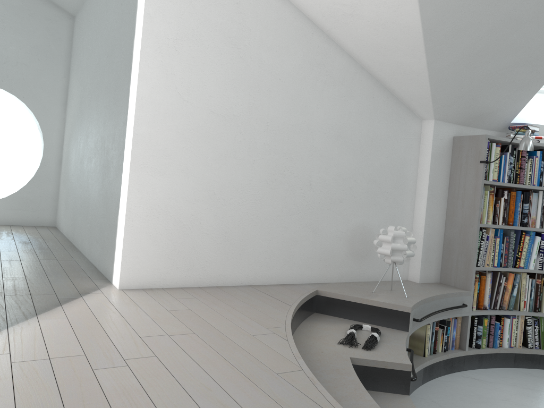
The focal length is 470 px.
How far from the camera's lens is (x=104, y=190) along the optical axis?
356cm

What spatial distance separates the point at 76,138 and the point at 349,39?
302 cm

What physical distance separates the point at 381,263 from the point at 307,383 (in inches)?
98.0

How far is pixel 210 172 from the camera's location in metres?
3.28

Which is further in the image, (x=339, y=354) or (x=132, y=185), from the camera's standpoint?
(x=132, y=185)

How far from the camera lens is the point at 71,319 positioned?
2324mm

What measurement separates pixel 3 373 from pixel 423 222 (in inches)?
137

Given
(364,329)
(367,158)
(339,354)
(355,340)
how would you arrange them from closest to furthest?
(339,354) < (355,340) < (364,329) < (367,158)

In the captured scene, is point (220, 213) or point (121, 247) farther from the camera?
point (220, 213)

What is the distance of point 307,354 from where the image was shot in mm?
2636

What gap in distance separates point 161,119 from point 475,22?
2.23m

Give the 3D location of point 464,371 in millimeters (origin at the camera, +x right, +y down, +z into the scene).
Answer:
(1667, 1569, 4077)

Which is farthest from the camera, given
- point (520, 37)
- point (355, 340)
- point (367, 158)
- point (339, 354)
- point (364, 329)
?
point (367, 158)

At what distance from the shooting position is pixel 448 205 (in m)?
4.35

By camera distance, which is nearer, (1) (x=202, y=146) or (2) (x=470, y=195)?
(1) (x=202, y=146)

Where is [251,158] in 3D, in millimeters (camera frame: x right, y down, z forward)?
(-149, -228, 3438)

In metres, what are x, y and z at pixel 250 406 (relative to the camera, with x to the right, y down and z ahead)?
(-0.07, 0.73, 1.58)

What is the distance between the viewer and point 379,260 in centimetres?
414

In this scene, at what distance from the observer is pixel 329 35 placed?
3727mm

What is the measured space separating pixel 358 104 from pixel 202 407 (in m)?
2.94

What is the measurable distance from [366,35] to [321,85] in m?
0.50

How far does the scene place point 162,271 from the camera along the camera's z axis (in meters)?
3.14

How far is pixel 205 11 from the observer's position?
3.20 metres
